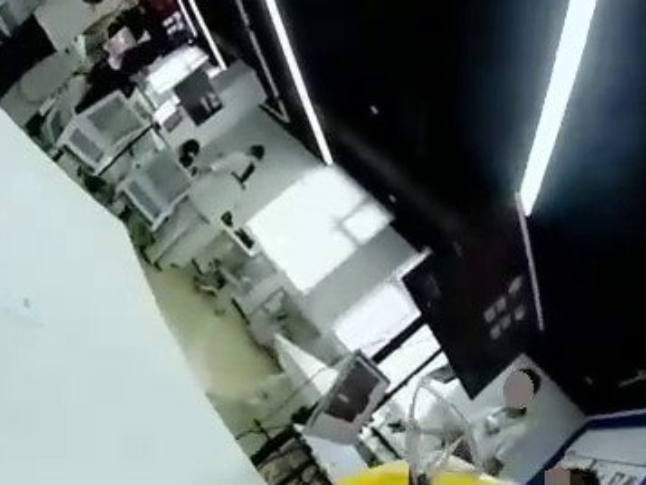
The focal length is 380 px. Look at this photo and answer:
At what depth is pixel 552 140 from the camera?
1743mm

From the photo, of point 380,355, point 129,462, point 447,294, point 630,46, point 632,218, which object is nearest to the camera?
point 129,462

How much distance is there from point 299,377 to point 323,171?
4.458 metres

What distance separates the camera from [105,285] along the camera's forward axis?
2.507ft

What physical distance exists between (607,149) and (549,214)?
91.9 cm

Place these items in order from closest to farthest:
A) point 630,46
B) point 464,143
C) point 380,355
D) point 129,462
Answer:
point 129,462 < point 380,355 < point 630,46 < point 464,143

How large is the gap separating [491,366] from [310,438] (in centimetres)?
58.5

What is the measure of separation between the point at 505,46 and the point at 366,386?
2.260 metres

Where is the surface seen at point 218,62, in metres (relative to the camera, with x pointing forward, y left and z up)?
(6.173, 2.024, 3.185)

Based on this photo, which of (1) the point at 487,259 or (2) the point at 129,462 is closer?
(2) the point at 129,462

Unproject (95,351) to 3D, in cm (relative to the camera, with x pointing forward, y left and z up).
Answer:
(55.1, 40.0, -16.3)

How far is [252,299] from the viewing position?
521.1cm

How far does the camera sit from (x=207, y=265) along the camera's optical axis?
4871 millimetres

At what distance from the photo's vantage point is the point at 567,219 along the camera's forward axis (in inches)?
97.13

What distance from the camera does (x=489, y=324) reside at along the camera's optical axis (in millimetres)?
942

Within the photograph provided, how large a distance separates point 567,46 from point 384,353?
1508mm

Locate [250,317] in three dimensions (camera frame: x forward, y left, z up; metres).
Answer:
(5.117, 1.010, -0.985)

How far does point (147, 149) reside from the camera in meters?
3.449

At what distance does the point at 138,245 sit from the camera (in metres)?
3.485

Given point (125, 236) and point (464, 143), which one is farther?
point (464, 143)

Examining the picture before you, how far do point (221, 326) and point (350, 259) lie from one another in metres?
2.048

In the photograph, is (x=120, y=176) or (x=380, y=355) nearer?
(x=380, y=355)

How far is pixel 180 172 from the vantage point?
2987 mm
